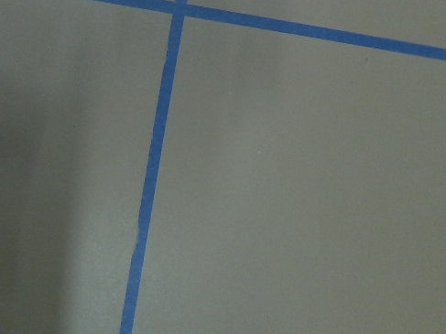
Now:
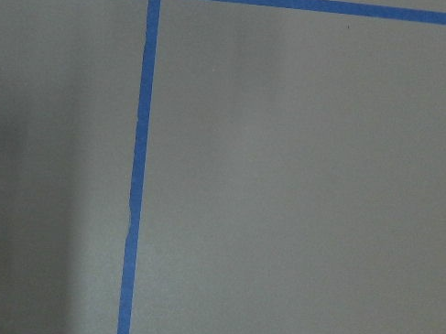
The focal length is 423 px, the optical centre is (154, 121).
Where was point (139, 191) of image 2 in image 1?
[149, 210]
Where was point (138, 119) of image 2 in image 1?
[153, 138]
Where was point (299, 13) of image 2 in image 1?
[320, 43]
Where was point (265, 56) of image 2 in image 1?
[283, 83]
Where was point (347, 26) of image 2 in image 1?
[366, 60]
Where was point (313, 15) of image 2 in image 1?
[334, 46]
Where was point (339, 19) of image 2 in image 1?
[359, 52]
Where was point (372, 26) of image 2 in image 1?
[391, 61]
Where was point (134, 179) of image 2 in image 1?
[144, 198]
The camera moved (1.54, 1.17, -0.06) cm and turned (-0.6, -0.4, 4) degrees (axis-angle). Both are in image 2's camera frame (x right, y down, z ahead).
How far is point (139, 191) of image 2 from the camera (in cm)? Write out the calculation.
Same point in image 1: (149, 210)
Lens distortion: small
Without the rotation = (149, 210) rotated by (0.6, 0.4, -4) degrees = (158, 205)
Shift in x = 158 - 139 = 19 px
Pixels from centre = 158 - 154 = 4 px
Depth = (focal length * move right - pixels from centre * move ahead) / shift = (423 * 1.54 - 4 * (-0.06)) / 19 = (651.42 - (-0.24)) / 19 = 651.66 / 19 = 34.3 cm
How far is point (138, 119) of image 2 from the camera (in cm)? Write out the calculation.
Same point in image 1: (153, 138)
Lens distortion: small
Without the rotation = (153, 138) rotated by (0.6, 0.4, -4) degrees = (157, 133)
Shift in x = 157 - 138 = 19 px
Pixels from centre = 157 - 154 = 3 px
Depth = (focal length * move right - pixels from centre * move ahead) / shift = (423 * 1.54 - 3 * (-0.06)) / 19 = (651.42 - (-0.18)) / 19 = 651.6 / 19 = 34.3 cm
